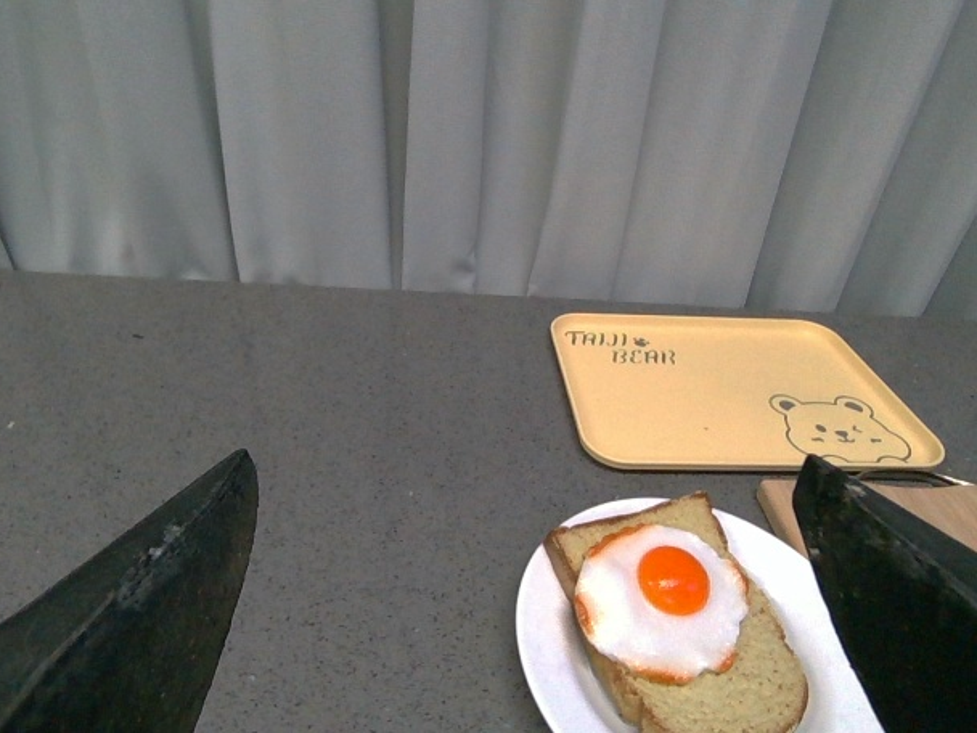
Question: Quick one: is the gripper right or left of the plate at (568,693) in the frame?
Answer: left

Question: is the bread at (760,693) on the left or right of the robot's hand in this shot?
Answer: right

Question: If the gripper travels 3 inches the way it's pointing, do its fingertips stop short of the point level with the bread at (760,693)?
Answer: yes

